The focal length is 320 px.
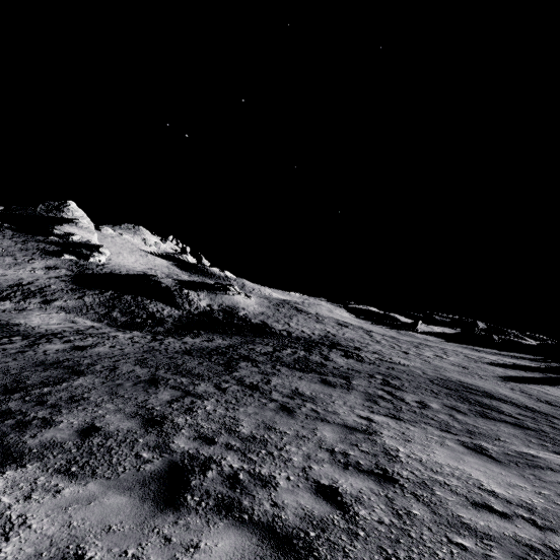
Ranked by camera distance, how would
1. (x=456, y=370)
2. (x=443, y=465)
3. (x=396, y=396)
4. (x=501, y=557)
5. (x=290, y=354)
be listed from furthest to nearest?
(x=456, y=370) > (x=290, y=354) > (x=396, y=396) > (x=443, y=465) > (x=501, y=557)

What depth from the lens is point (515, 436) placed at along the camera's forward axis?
800cm

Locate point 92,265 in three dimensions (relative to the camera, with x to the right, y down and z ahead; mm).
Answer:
(-29021, -2141, 52123)

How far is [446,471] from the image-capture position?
506 cm

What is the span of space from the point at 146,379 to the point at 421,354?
22013mm

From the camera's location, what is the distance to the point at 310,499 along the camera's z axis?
3.92 m

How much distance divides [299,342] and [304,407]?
1584 centimetres

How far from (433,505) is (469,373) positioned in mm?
17918

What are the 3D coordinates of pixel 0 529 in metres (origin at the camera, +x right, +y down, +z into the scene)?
(-2.48, 2.23, 3.02)

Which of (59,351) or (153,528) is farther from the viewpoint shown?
(59,351)

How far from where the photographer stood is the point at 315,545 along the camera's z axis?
309 cm

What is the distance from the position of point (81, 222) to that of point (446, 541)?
83.6m

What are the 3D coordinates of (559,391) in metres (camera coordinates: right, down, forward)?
(16.08, 6.44, 17.87)

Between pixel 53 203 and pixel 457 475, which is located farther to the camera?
pixel 53 203

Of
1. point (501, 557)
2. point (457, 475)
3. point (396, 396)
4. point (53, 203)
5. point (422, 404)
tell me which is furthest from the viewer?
point (53, 203)

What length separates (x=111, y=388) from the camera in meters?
8.63

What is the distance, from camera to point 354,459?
524 cm

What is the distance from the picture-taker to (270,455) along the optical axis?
519 centimetres

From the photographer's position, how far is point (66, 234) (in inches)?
2494

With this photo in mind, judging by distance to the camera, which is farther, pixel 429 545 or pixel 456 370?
pixel 456 370

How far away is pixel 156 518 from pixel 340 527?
6.22 feet

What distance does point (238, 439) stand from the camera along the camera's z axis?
225 inches

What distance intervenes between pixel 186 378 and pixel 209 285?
123ft
